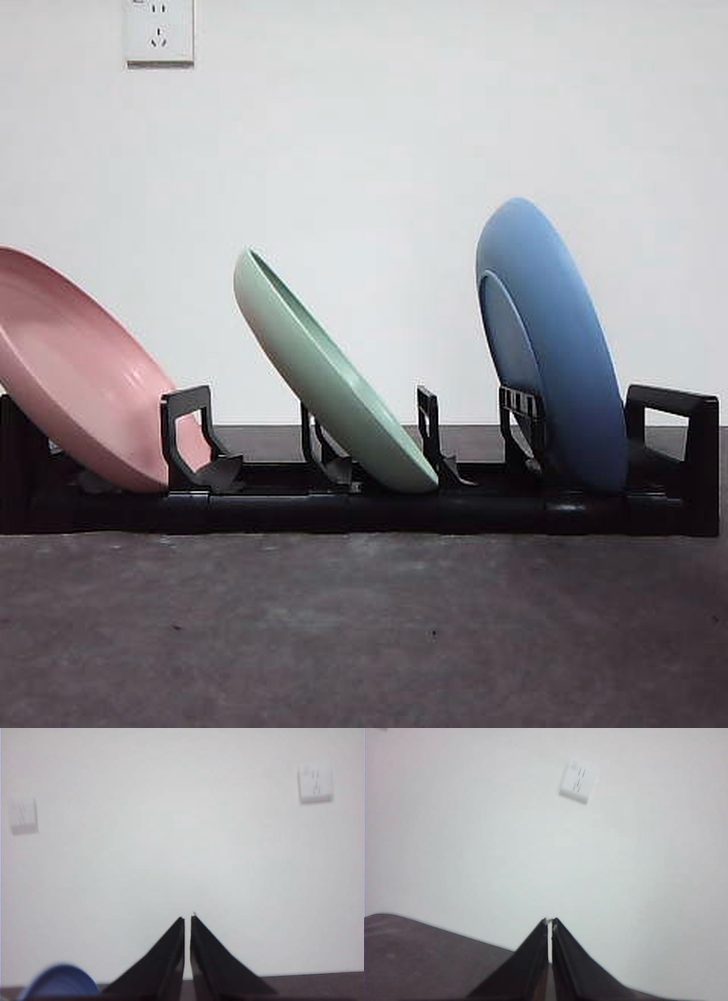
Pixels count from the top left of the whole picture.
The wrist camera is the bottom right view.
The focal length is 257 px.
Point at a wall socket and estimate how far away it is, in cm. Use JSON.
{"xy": [579, 780], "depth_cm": 71.7}
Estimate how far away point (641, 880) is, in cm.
75.6
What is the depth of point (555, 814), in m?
0.731
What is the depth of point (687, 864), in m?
0.757
